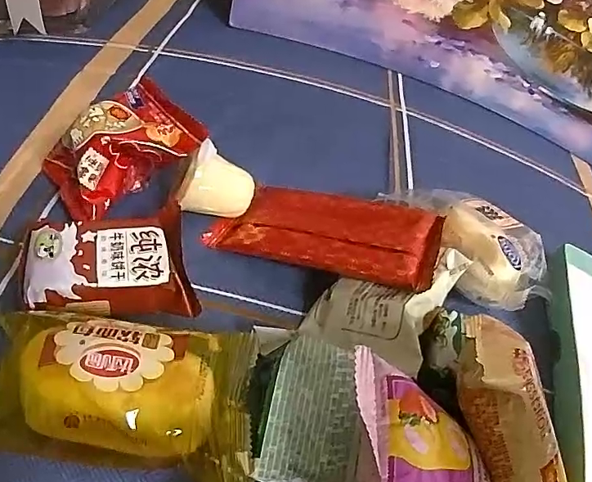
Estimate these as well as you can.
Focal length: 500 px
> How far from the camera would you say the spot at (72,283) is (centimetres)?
20.0 centimeters.
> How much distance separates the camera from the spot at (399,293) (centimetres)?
22.1 centimeters.
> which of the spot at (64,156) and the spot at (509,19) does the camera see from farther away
The spot at (509,19).
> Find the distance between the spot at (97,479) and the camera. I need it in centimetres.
16.8 centimeters.
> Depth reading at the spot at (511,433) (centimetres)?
16.8 centimeters.
